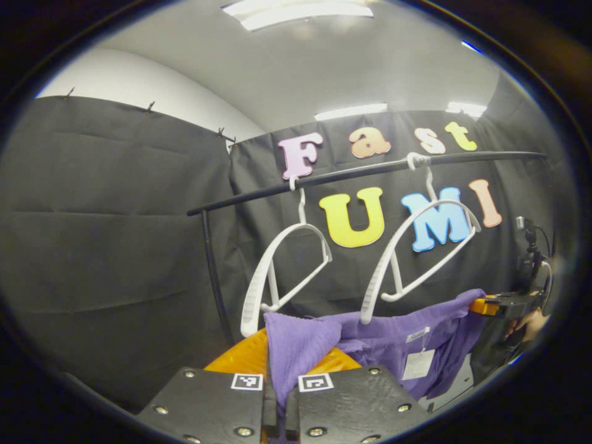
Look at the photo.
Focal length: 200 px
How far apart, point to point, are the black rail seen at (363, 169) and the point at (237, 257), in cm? 91.8
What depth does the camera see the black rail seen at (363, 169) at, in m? 0.305
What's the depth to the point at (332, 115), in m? 2.599
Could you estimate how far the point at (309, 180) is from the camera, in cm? 33.4
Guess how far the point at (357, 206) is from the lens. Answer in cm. 93.0
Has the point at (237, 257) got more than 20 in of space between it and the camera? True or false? True
